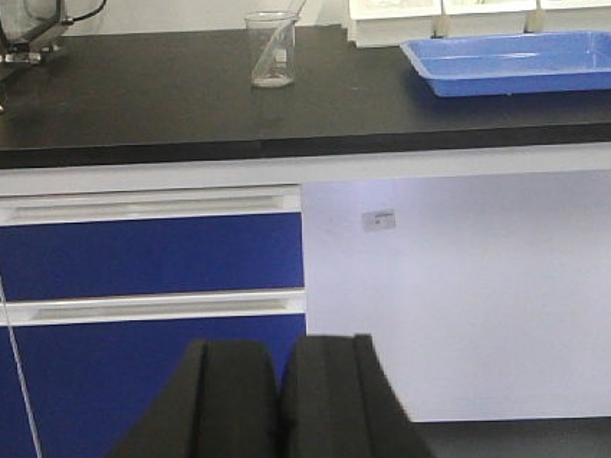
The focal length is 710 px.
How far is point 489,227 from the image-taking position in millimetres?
1274

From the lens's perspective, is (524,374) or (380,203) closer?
(380,203)

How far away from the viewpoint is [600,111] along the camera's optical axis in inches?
33.29

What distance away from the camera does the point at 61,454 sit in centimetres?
100.1

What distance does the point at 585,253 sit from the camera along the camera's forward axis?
51.18 inches

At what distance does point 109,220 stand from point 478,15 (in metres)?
0.72

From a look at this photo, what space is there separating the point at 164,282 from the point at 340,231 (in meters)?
0.45

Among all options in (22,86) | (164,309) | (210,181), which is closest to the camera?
(210,181)

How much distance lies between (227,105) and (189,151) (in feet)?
0.49

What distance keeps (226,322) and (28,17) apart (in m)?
0.64

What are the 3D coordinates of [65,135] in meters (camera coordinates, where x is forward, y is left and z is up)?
(0.847, 0.292, 0.114)

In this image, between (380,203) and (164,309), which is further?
(380,203)

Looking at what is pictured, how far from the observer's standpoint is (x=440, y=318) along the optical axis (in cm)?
134.8

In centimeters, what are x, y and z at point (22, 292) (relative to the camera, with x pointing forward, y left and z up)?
(90.0, 36.3, -8.1)

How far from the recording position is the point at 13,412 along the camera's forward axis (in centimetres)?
96.9

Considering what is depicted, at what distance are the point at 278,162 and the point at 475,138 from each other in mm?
227

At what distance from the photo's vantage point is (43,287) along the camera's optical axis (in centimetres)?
89.8

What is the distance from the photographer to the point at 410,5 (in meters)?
1.34

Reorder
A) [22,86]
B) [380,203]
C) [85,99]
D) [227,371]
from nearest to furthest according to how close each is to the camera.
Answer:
[227,371]
[85,99]
[22,86]
[380,203]

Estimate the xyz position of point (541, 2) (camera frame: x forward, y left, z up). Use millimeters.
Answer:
(1194, -395, 382)

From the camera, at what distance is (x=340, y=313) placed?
4.393 feet

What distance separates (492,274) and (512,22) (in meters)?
0.45

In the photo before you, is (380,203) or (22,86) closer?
(22,86)
